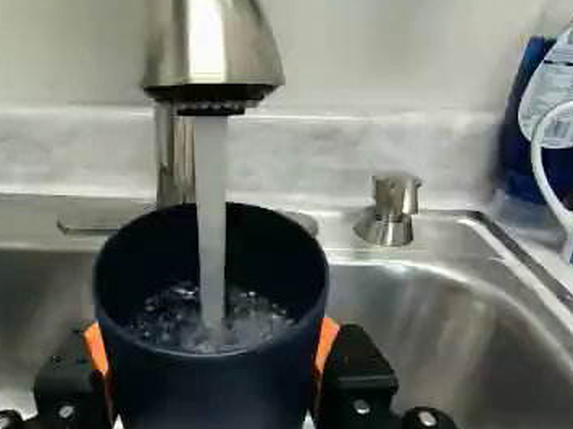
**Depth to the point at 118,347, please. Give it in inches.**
3.6

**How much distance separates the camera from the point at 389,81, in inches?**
17.6

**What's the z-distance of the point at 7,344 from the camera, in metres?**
0.354

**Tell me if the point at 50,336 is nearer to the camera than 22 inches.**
Yes

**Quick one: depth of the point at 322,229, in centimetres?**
39.8

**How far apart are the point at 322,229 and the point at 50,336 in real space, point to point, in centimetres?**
30.2

